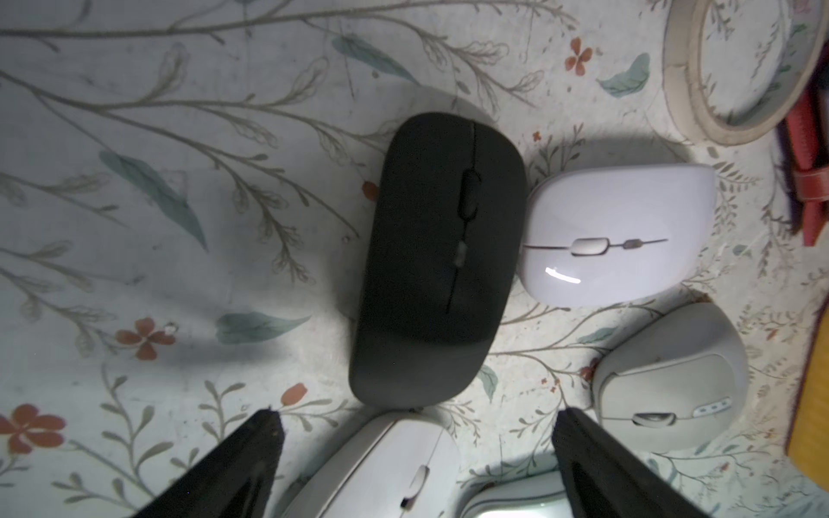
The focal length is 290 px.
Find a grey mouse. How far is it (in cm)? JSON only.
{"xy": [668, 377], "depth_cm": 15.0}
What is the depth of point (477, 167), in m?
0.096
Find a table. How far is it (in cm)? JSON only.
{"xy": [156, 268], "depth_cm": 9.3}
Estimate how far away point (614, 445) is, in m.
0.074
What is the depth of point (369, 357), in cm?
10.3
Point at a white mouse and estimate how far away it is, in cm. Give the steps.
Location: (614, 238)
Edges: (614, 167), (620, 302)
Apparent span = √((620 − 614)² + (302 − 167)²) = 135 px
Real span ≈ 5.8 cm
Depth = focal length × real span / apparent span = 290 × 5.8 / 135 = 12.5 cm
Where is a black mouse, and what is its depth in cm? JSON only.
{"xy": [442, 260], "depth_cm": 9.8}
